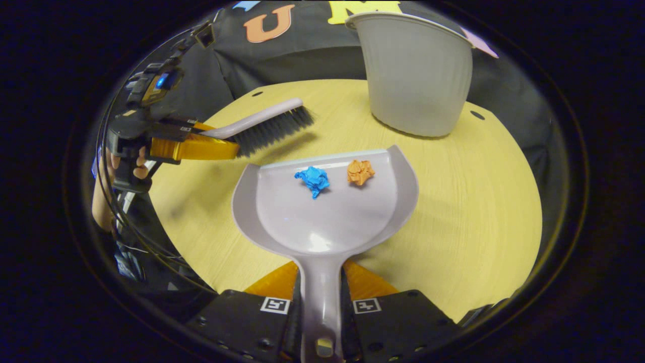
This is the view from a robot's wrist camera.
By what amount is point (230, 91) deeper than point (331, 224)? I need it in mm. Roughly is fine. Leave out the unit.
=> 671
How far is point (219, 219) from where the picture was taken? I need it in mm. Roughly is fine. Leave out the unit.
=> 213
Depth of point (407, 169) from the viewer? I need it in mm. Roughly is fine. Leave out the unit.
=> 161
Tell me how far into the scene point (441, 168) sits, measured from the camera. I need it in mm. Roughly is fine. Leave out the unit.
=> 197
